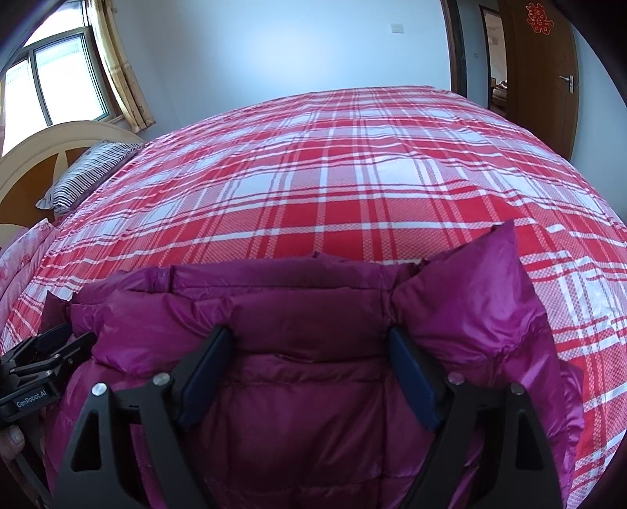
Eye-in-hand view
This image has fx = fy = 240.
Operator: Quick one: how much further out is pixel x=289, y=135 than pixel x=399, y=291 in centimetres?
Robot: Approximately 26.6 cm.
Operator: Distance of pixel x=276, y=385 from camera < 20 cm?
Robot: yep
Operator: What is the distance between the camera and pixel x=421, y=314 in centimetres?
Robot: About 10.2 cm.
